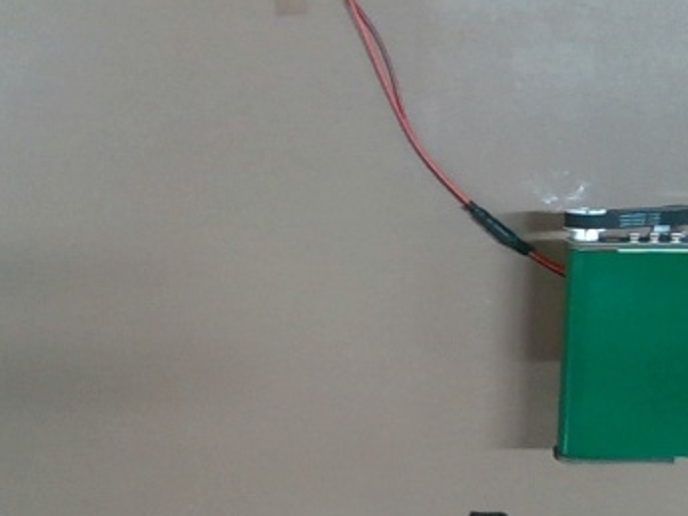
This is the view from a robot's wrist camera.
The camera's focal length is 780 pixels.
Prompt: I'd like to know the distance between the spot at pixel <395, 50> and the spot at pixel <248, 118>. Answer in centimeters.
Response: about 11.9 centimeters

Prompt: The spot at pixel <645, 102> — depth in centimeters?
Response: about 58.4 centimeters

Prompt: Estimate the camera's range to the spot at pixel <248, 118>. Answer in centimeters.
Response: about 56.9 centimeters

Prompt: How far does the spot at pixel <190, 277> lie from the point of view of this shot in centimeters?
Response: about 58.6 centimeters

